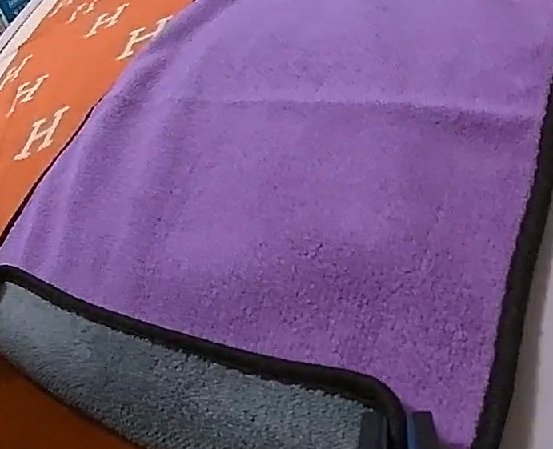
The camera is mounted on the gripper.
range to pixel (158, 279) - 0.20 m.
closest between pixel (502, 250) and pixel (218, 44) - Pixel (502, 250).
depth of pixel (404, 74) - 0.22 m.
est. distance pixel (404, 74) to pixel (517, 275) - 0.12 m.
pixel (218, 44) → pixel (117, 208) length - 0.13 m.
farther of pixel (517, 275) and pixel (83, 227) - Pixel (83, 227).
